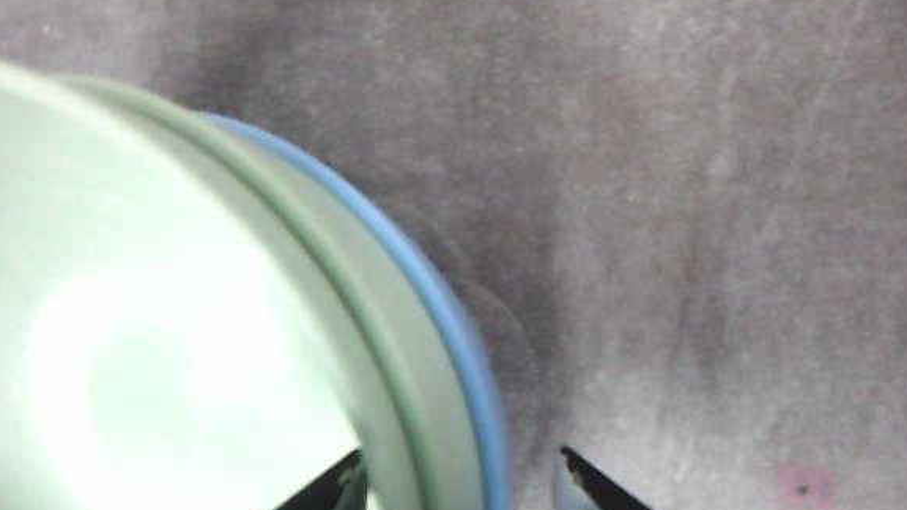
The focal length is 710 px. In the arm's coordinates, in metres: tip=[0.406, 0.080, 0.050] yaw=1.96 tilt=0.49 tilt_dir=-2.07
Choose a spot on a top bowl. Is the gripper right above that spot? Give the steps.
Top bowl: pixel (136, 381)
Where the gripper would land: (462, 466)
Error right in the image ≈ -0.082 m
Error up in the image ≈ 0.013 m
Image right, in the arm's axes = (cos(yaw), sin(yaw)) = (cos(1.96), sin(1.96)) = (-0.379, 0.925)
Image up, in the arm's axes = (-sin(yaw), cos(yaw)) = (-0.925, -0.379)
Move = error right · image right + error up · image up = -0.082 · (-0.379, 0.925) + 0.013 · (-0.925, -0.379) = (0.019, -0.081) m
New position = tip + move = (0.406, 0.080) + (0.019, -0.081) = (0.425, -0.001) m
Distance to move = √(0.019² + (-0.081)²) = 0.083 m
Lined up (within 0.02 m)? 0.083 ≥ 0.02, so no
